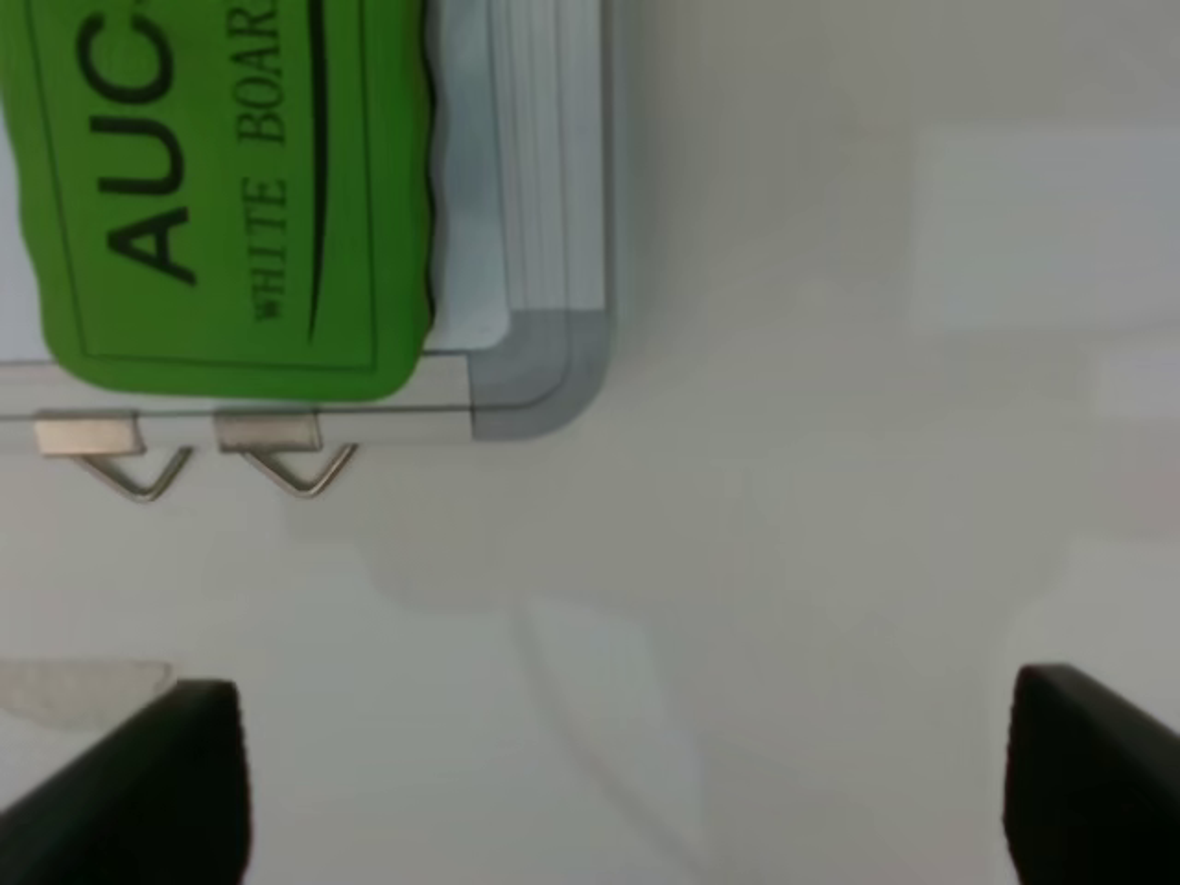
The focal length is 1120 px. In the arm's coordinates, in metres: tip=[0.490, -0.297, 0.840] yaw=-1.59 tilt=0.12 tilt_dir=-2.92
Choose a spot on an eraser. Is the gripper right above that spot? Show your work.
Eraser: at (222, 201)
Spot straight below the gripper: (577, 346)
Error right in the picture: about -0.054 m
Error up in the picture: about 0.033 m
Picture right, in the arm's axes = (cos(yaw), sin(yaw)) = (cos(-1.59), sin(-1.59)) = (-0.019, -1.000)
Picture up, in the arm's axes = (-sin(yaw), cos(yaw)) = (1.000, -0.019)
Move = error right * picture right + error up * picture up = -0.054 * (-0.019, -1.000) + 0.033 * (1.000, -0.019) = (0.034, 0.053) m
New position = tip + move = (0.490, -0.297) + (0.034, 0.053) = (0.524, -0.244) m
Distance to move = sqrt(0.034^2 + 0.053^2) = 0.063 m
Lined up (within 0.02 m)? 0.063 >= 0.02, so no
